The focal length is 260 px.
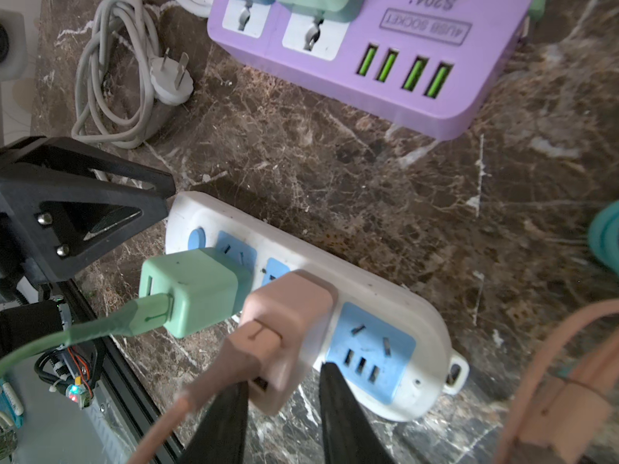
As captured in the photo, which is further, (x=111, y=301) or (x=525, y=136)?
(x=111, y=301)

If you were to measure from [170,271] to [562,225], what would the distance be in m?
0.17

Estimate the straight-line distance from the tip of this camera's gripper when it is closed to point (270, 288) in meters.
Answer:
0.03

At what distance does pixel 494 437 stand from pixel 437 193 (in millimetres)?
110

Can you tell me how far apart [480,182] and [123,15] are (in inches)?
11.97

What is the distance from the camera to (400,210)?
0.14 meters

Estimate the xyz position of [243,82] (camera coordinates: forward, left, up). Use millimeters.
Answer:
(184, 48, 102)

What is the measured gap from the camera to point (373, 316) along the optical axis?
0.12m

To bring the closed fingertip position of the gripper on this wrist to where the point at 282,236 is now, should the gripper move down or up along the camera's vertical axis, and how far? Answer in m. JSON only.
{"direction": "up", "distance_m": 0.047}

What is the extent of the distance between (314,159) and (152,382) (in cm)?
26.9

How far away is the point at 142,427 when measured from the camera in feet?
0.88

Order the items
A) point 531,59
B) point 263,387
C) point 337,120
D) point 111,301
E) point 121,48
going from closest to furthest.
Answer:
point 263,387
point 531,59
point 337,120
point 121,48
point 111,301

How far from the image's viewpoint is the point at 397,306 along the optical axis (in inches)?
4.63

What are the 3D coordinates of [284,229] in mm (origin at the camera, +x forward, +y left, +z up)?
(175, 18, 1)

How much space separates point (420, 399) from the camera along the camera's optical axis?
0.12m

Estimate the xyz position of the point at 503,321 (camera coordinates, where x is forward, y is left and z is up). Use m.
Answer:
(0.126, -0.086, -0.037)

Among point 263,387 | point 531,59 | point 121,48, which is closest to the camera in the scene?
point 263,387

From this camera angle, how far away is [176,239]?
0.597 feet

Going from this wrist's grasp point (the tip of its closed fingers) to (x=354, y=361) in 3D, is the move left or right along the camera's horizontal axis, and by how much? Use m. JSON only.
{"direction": "right", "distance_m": 0.031}

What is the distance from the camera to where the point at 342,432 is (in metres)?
0.07

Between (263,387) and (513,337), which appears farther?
(513,337)

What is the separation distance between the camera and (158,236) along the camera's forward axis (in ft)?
0.79

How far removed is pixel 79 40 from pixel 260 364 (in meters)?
0.44

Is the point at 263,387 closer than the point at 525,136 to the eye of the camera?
Yes

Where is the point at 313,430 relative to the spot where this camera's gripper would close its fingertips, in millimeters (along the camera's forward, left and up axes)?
(79, -12, -73)

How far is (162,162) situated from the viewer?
23.1cm
